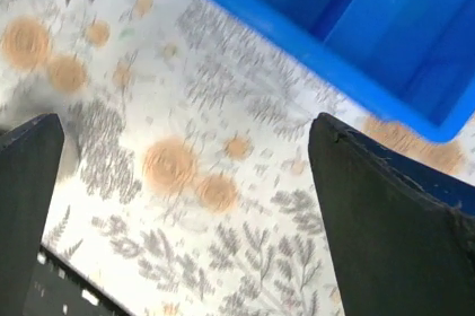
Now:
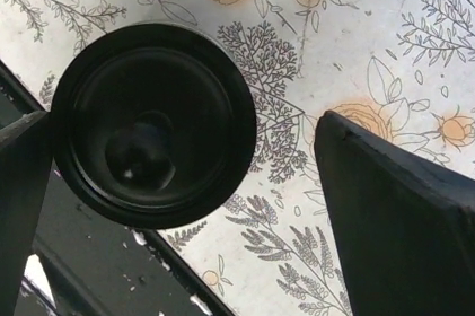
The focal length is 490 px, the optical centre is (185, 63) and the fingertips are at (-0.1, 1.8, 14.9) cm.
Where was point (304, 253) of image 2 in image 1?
[153, 249]
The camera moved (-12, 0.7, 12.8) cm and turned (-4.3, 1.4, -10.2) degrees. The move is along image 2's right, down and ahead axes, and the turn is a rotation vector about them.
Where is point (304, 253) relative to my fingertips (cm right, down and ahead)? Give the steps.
Same point in image 1: (153, 249)
Lens distortion: small
Without the rotation = (153, 249) rotated by (4.3, -1.4, 10.2) degrees = (113, 199)
Parallax in x = 113 - 304 = -191 px
Pixels from centre = 113 - 185 = -72 px
Depth = (focal length * move right - pixels from centre * move ahead) / parallax = (490 * (-12) - (-72) * 12.8) / (-191) = (-5880 - (-921.6)) / (-191) = -4958.4 / (-191) = 26.0 cm
Right of the camera = (x - centre x) * depth / focal length = (304 - 185) * 26.0 / 490 = 6.3 cm
Down from the camera = (y - centre y) * depth / focal length = (253 - 63) * 26.0 / 490 = 10.1 cm
From the fingertips = (right, down, depth) - fingertips = (6.3, 10.1, 26.0) - (-0.1, 1.8, 14.9) = (6.4, 8.3, 11.1) cm
Between the fingers? no
